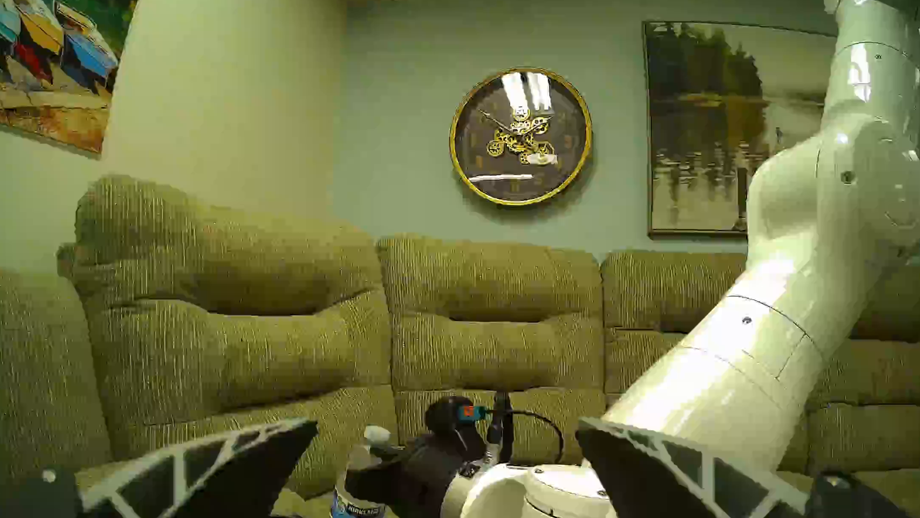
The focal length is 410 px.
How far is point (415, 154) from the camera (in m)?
1.889
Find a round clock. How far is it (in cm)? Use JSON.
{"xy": [522, 127], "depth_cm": 170.1}
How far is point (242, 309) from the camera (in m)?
0.876
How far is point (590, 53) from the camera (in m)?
1.637
